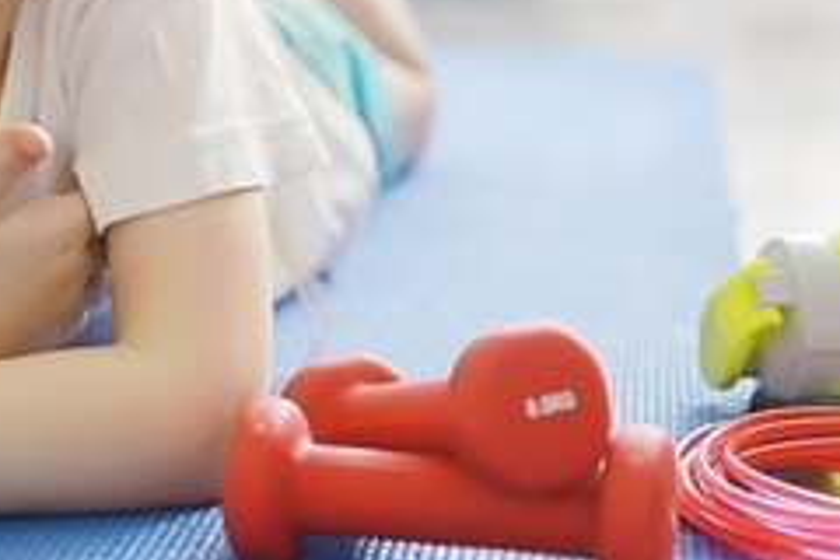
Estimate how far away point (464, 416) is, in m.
0.782
